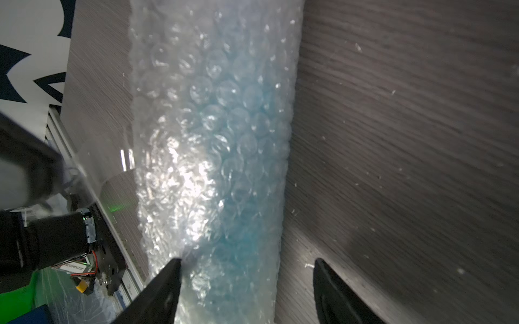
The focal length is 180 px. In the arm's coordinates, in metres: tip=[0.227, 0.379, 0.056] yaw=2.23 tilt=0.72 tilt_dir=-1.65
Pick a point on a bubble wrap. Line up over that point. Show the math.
Bubble wrap: at (213, 55)
Spot straight below the gripper: (283, 239)
Gap right in the picture ≈ -0.001 m
Gap up in the picture ≈ 0.089 m
Picture right, in the arm's axes = (cos(yaw), sin(yaw)) = (cos(2.23), sin(2.23)) = (-0.612, 0.790)
Picture up, in the arm's axes = (-sin(yaw), cos(yaw)) = (-0.790, -0.612)
Move = gap right · picture right + gap up · picture up = -0.001 · (-0.612, 0.790) + 0.089 · (-0.790, -0.612) = (-0.070, -0.055) m
New position = tip + move = (0.227, 0.379) + (-0.070, -0.055) = (0.157, 0.324) m
Length of the move = √((-0.070)² + (-0.055)²) = 0.089 m
Lined up before the move (within 0.02 m)? 0.089 ≥ 0.02, so no
